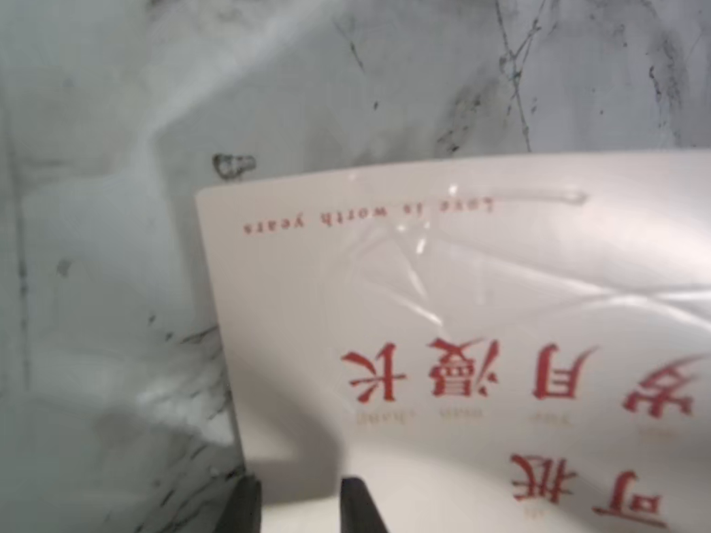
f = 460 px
Q1. Estimate how far pixel (291, 333) lies from pixel (422, 139) in the physical scene.
A1. 53 millimeters

Q2. Estimate the camera's range to pixel (375, 234).
A2. 79 millimeters

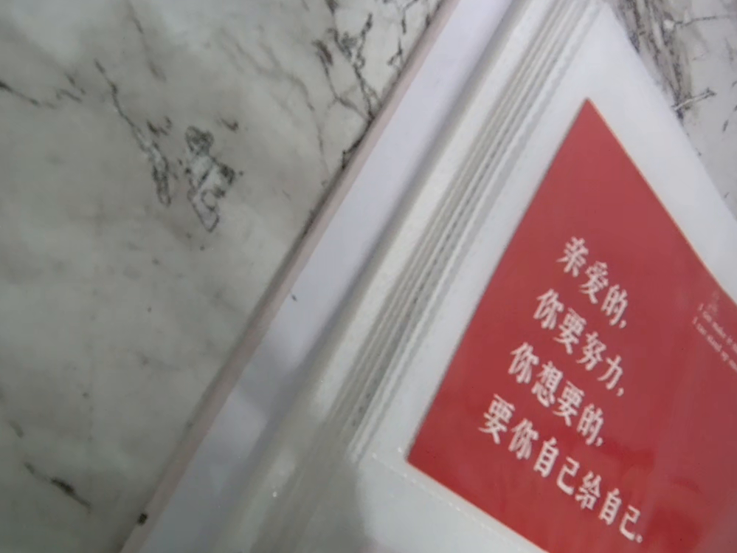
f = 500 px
Q3. Estimate how far pixel (155, 66) lies from pixel (111, 515) in the physical scene.
A3. 80 millimeters

Q4. Estimate the camera's range to pixel (338, 313).
A4. 111 millimeters

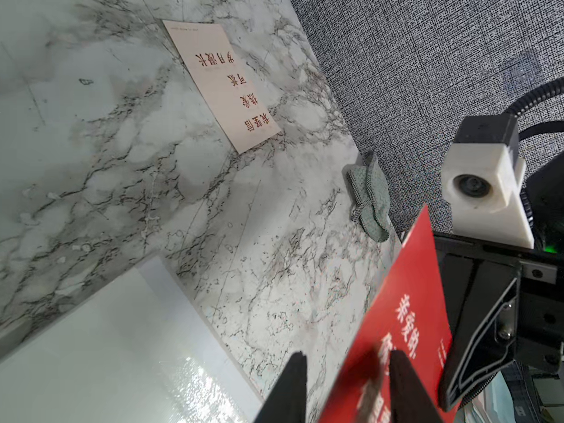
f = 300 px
Q5. Estimate how far pixel (367, 113) lies from pixel (20, 95) in the physical scene.
A5. 559 millimeters

Q6. Estimate the camera's range to pixel (229, 80).
A6. 372 millimeters

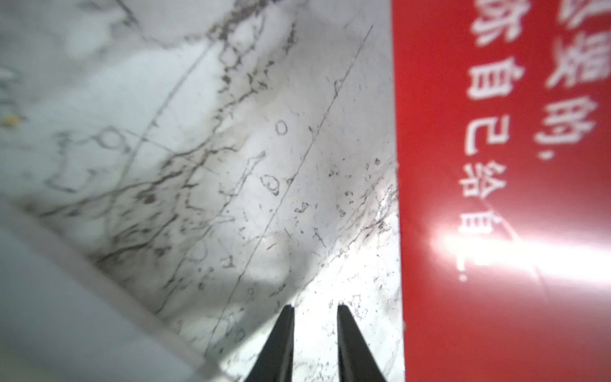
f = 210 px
Q7. Estimate how far pixel (245, 33) lies from pixel (235, 23) in the physical scene.
A7. 4 millimeters

Q8. Estimate the camera's range to pixel (229, 130).
A8. 72 millimeters

